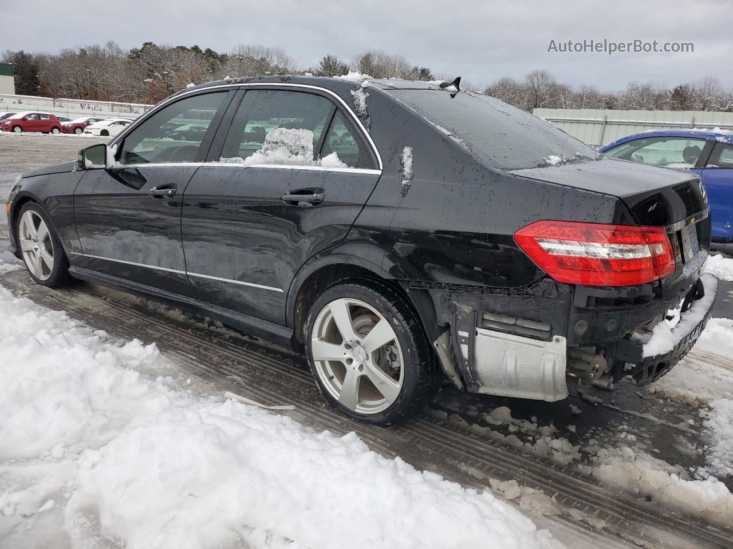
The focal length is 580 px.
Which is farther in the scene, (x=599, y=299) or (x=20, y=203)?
(x=20, y=203)

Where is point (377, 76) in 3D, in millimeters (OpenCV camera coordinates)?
(67, -1182, 3469)

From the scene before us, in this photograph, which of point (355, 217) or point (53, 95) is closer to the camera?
point (355, 217)

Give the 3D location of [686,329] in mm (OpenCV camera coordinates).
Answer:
(1474, 255, 2676)

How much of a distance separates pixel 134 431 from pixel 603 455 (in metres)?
2.23

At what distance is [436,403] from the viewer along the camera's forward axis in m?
3.32

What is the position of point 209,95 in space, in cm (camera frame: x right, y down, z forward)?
(-102, -116, 375)

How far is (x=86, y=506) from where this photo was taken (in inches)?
90.9

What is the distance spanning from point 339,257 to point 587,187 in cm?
120

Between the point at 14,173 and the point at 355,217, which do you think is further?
the point at 14,173

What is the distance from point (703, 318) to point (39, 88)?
87842mm

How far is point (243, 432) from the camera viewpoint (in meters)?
2.70

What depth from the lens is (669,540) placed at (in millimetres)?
2283

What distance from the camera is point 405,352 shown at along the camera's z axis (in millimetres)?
2775

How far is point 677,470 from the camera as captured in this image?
273 cm

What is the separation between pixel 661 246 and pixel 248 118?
235 cm

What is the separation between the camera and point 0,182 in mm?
12281

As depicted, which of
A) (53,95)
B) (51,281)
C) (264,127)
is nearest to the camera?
(264,127)

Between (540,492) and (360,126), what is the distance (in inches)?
75.6

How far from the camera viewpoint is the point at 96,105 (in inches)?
1988

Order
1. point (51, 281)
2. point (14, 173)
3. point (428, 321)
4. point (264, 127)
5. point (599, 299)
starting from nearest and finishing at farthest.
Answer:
point (599, 299), point (428, 321), point (264, 127), point (51, 281), point (14, 173)

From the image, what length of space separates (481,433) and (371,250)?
1124 millimetres

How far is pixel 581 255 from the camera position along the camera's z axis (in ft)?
7.39
